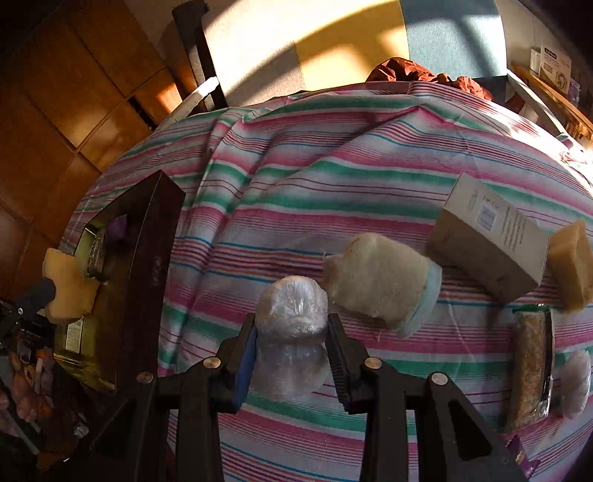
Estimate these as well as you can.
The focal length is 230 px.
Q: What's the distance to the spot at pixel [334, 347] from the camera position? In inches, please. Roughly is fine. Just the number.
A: 4
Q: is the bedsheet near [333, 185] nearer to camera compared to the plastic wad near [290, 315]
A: no
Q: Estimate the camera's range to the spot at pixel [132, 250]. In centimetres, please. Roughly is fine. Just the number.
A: 29
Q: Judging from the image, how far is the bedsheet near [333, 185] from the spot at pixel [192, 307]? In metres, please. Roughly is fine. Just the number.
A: 0.19
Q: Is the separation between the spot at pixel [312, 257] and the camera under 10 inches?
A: yes
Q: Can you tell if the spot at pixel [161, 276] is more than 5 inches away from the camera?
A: yes
